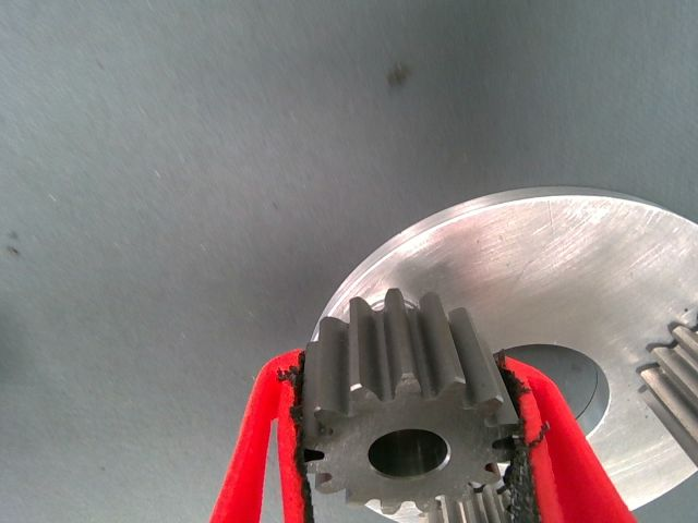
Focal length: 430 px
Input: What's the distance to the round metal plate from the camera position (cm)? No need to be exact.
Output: Approx. 11 cm
